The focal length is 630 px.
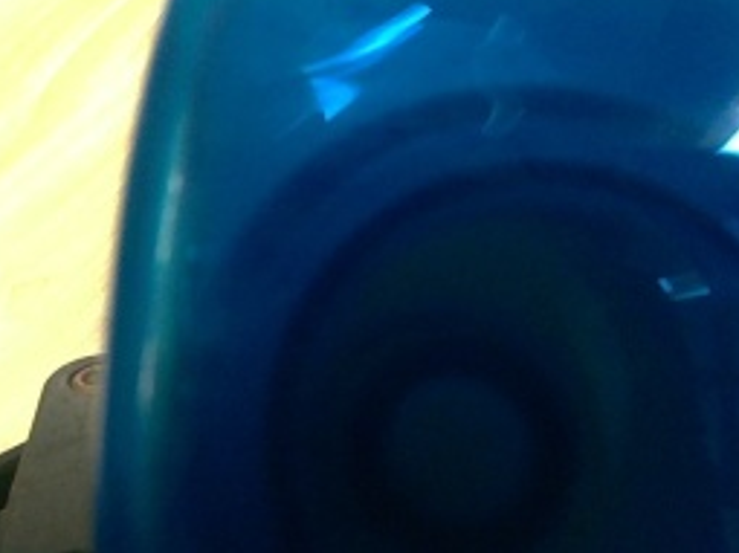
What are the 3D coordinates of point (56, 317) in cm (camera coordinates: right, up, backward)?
(-11.7, -1.5, -22.4)

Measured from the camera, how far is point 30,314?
0.733 ft

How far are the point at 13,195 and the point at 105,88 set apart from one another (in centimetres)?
5.7

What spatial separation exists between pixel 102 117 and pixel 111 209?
4.0cm

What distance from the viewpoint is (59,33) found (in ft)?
0.820

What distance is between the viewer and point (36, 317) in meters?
0.223

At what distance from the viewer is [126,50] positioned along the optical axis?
0.249m

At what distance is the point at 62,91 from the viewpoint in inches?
9.60

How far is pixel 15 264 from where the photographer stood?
227 mm

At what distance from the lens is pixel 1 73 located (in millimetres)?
245

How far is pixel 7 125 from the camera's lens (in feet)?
0.786

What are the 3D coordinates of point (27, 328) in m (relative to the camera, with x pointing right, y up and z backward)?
(-0.127, -0.020, -0.222)

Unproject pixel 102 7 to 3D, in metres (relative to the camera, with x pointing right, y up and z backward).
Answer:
(-0.114, 0.115, -0.254)

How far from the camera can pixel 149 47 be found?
250 millimetres
